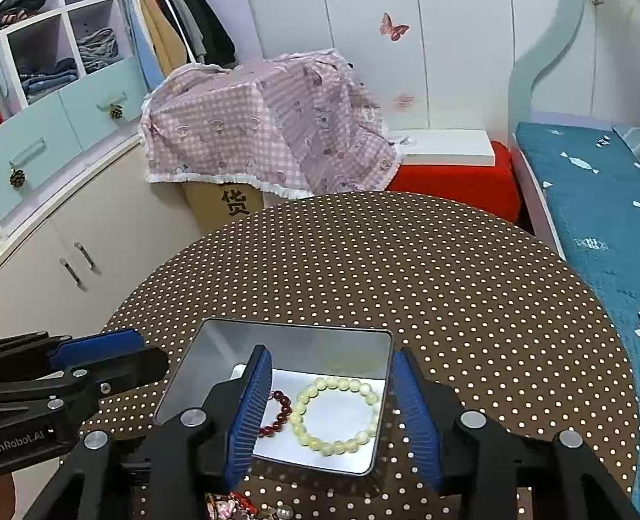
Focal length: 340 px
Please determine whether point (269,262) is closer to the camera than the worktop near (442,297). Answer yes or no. No.
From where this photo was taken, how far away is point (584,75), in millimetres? Maybe 964 millimetres.
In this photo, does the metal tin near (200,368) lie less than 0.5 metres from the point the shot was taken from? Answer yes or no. Yes.
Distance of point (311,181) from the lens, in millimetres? Approximately 1049 millimetres.
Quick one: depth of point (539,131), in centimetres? 113.5 centimetres from the camera.
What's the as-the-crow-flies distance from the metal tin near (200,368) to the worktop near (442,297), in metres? Straight line: 0.221 metres.
